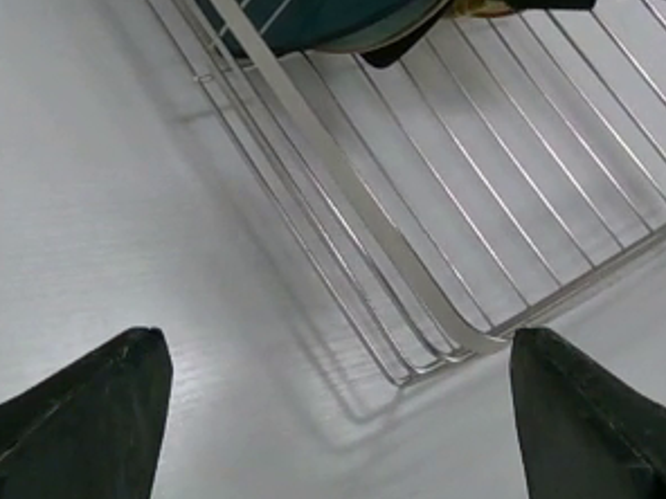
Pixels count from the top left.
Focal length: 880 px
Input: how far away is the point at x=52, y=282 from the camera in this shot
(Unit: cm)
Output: I'd say 41.1 centimetres.
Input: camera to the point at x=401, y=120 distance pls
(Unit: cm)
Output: Its depth is about 54.2 centimetres.
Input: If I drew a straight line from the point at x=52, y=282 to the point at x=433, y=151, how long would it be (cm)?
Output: 24.1 centimetres or so.
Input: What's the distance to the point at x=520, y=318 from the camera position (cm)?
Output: About 46.8 centimetres.
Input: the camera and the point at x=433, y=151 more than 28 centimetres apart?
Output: Yes.
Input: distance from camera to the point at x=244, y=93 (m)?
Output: Around 0.509 metres.
